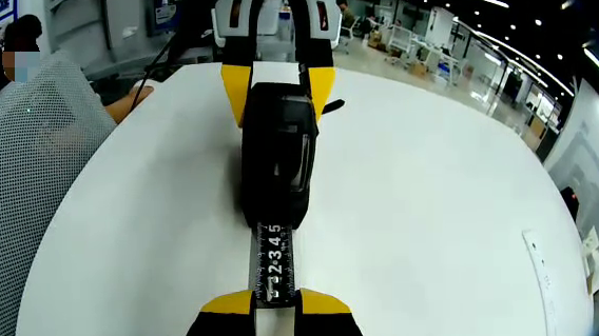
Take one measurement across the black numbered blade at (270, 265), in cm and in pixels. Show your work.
True size ~ 2.1 cm
Edges: (257, 265), (292, 265)
Size in the image = 292 - 257 = 35 px
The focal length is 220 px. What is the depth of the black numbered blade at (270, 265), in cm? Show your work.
Depth = focal length * true size / size in the image = 220 * 2.1 / 35 = 13.2 cm
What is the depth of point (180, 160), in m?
0.210
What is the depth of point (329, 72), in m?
0.150
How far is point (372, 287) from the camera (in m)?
0.133
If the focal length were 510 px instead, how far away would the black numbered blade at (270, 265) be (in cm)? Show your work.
Depth = focal length * true size / size in the image = 510 * 2.1 / 35 = 30.6 cm
